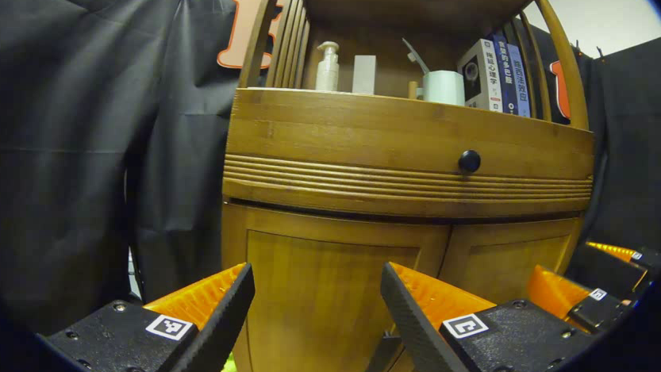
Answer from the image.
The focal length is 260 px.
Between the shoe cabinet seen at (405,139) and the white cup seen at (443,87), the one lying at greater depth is the white cup.
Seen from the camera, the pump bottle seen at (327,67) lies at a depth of 17.5 inches.
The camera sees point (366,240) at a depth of 10.6 inches.
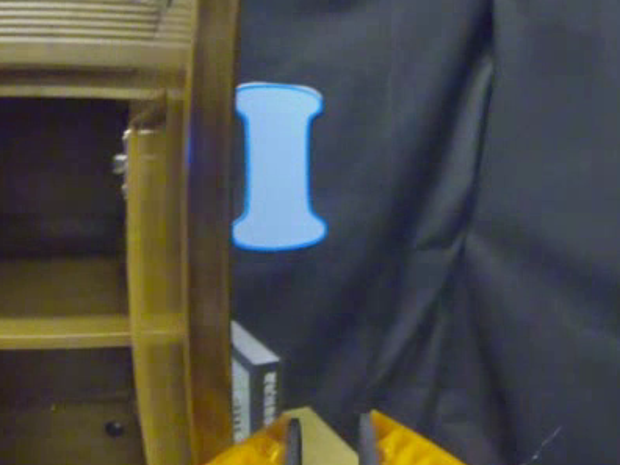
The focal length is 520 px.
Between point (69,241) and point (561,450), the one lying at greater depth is point (561,450).
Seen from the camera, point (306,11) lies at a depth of 34.2 inches.
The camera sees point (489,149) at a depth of 38.8 inches.
